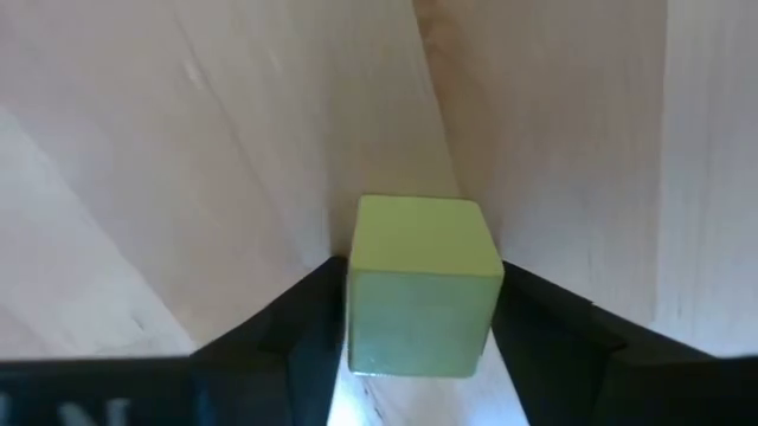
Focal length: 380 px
Input: Exceeds 0.02m in width: the light green block? Write 1 for yes and 0 for no.
Output: 1
